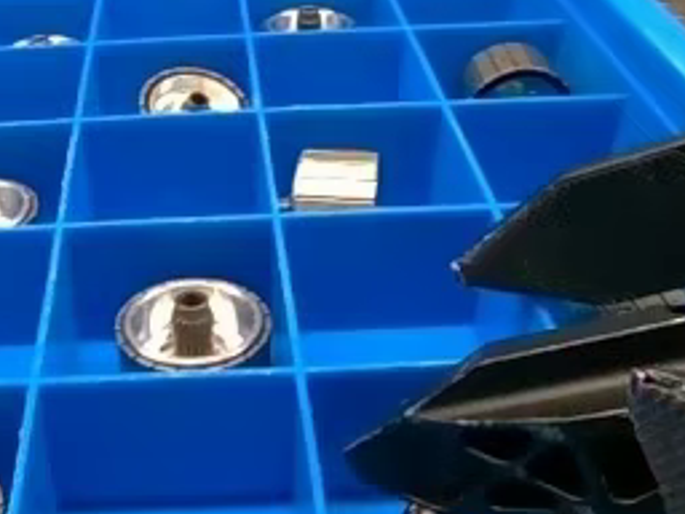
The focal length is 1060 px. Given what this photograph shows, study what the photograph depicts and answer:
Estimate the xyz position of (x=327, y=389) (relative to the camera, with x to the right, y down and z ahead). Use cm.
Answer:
(-0.3, 2.6, 20.8)

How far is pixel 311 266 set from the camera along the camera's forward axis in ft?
0.866

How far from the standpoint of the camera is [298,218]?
0.256 metres

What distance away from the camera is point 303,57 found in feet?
1.174

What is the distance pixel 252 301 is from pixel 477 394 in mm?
86

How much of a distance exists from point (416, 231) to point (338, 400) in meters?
0.065

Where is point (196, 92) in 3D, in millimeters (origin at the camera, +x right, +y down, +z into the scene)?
(-45, -51, 326)

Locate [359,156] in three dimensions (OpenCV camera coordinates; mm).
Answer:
(4, -27, 288)

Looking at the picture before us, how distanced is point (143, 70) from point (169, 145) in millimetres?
57

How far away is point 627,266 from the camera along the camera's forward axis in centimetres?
21.0

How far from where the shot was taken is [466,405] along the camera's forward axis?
0.560 ft

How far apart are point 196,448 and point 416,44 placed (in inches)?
7.08

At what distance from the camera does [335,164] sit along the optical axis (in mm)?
283

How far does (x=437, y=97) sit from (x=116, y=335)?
0.122 metres

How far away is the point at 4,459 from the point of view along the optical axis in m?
0.207

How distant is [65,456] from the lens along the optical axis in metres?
0.211

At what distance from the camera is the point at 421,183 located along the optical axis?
1.055 feet

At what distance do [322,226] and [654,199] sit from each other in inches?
3.24
